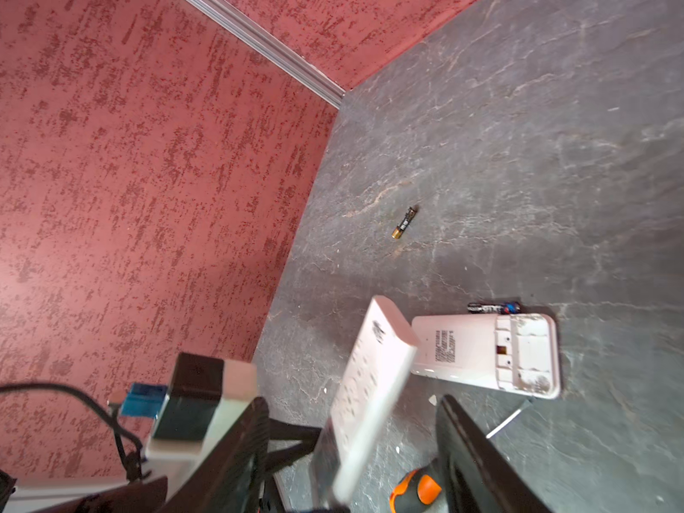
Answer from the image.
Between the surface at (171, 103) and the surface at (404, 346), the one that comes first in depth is the surface at (404, 346).
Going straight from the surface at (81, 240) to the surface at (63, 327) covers 166 mm.
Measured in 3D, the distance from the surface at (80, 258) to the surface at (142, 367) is 252 mm.
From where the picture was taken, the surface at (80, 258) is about 583 mm away.
